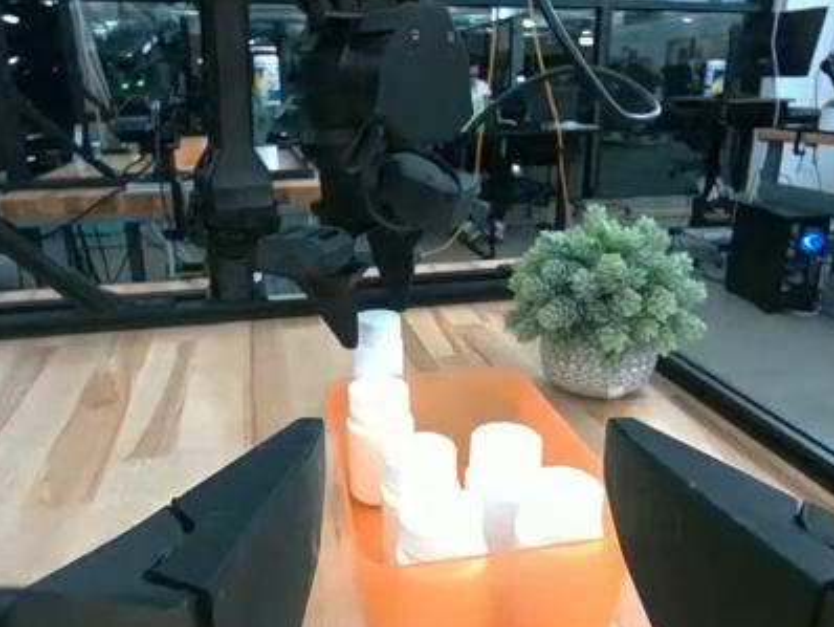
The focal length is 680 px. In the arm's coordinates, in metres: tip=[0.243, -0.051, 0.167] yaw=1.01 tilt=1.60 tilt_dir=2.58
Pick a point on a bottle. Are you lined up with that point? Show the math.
Bottle: at (380, 424)
Spot straight below the gripper: below the picture
Gap right in the picture ≈ -0.036 m
Gap up in the picture ≈ 0.263 m
Picture right, in the arm's axes = (cos(yaw), sin(yaw)) = (cos(1.01), sin(1.01)) = (0.532, 0.847)
Picture up, in the arm's axes = (-sin(yaw), cos(yaw)) = (-0.847, 0.532)
Move = gap right * picture right + gap up * picture up = -0.036 * (0.532, 0.847) + 0.263 * (-0.847, 0.532) = (-0.242, 0.109) m
Goal = tip + move = (0.243, -0.051) + (-0.242, 0.109) = (0.001, 0.058) m
Distance to move = sqrt((-0.242)^2 + 0.109^2) = 0.265 m
Lined up (within 0.02 m)? 0.265 >= 0.02, so no
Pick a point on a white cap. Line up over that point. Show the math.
White cap: at (441, 519)
Spot straight below the gripper: below the picture
Gap right in the picture ≈ -0.003 m
Gap up in the picture ≈ 0.163 m
Picture right, in the arm's axes = (cos(yaw), sin(yaw)) = (cos(1.01), sin(1.01)) = (0.532, 0.847)
Picture up, in the arm's axes = (-sin(yaw), cos(yaw)) = (-0.847, 0.532)
Move = gap right * picture right + gap up * picture up = -0.003 * (0.532, 0.847) + 0.163 * (-0.847, 0.532) = (-0.140, 0.084) m
Goal = tip + move = (0.243, -0.051) + (-0.140, 0.084) = (0.103, 0.033) m
Distance to move = sqrt((-0.140)^2 + 0.084^2) = 0.163 m
Lined up already (within 0.02 m)? 0.163 >= 0.02, so no
